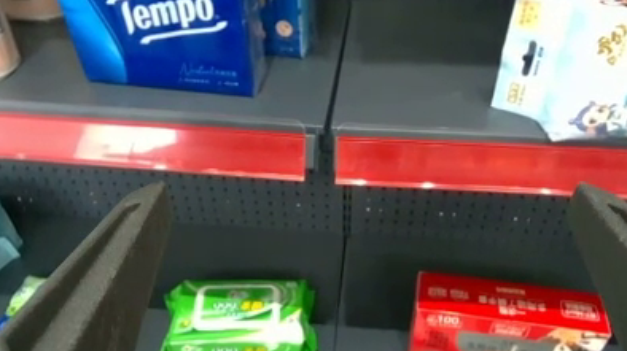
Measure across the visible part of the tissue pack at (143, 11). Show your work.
Actual size ≈ 15.7 cm
Opposite edges: (64, 11), (258, 11)
Apparent size = 258 - 64 = 194 px
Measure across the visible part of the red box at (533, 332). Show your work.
Actual size ≈ 23.3 cm
Opposite edges: (414, 316), (607, 342)
Apparent size = √((607 - 414)² + (342 - 316)²) = 195 px
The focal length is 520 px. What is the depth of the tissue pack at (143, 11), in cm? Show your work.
Depth = focal length × actual size / apparent size = 520 × 15.7 / 194 = 42.1 cm
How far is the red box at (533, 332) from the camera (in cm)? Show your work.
Depth = focal length × actual size / apparent size = 520 × 23.3 / 195 = 62.1 cm
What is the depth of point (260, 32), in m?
0.45
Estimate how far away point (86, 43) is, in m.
0.44
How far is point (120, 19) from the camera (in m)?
0.42
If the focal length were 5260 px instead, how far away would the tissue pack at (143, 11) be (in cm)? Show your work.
Depth = focal length × actual size / apparent size = 5260 × 15.7 / 194 = 425.7 cm
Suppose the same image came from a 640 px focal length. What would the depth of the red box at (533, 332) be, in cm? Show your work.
Depth = focal length × actual size / apparent size = 640 × 23.3 / 195 = 76.5 cm
